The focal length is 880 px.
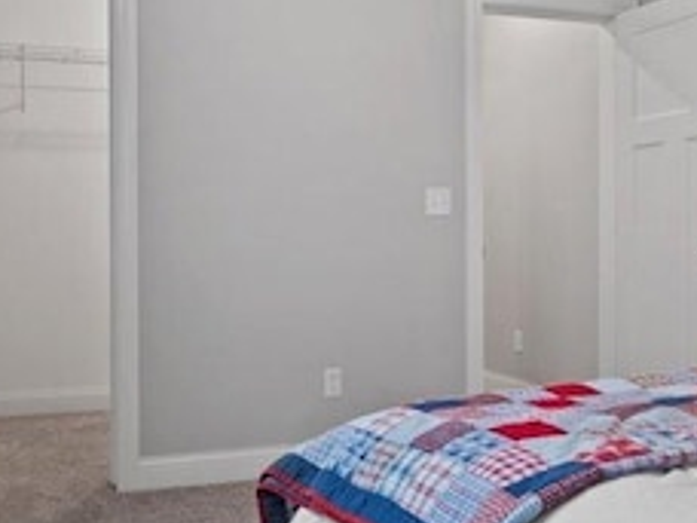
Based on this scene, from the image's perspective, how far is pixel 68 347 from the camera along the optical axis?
186 inches

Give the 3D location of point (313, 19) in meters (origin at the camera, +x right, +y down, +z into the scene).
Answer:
(-0.14, -0.94, 3.40)

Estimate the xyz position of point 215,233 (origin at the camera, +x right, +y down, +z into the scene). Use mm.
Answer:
(-501, -104, 3260)

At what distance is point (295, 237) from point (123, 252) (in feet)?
2.15

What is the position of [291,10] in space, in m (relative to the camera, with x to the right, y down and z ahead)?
(-0.22, -0.96, 3.37)

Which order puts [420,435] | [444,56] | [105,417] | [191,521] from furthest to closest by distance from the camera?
[105,417]
[444,56]
[191,521]
[420,435]

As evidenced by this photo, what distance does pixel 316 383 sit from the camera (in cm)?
343

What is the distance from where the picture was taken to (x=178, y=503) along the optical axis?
303 cm

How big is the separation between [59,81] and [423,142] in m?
2.20

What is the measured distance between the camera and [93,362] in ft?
15.6

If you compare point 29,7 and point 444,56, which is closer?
point 444,56

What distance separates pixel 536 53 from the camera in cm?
486

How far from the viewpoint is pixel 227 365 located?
3291 mm

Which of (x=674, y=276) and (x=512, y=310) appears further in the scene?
(x=512, y=310)

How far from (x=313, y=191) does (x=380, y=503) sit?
7.29ft

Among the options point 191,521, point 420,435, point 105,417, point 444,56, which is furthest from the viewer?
point 105,417

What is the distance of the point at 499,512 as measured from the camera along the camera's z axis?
1.08 meters

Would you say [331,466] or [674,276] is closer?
[331,466]

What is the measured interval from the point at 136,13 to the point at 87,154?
177 centimetres

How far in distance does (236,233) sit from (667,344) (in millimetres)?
1795

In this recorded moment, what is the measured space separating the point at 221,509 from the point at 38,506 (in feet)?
2.09

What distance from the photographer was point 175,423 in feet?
10.6

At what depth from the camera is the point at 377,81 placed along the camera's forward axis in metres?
3.50
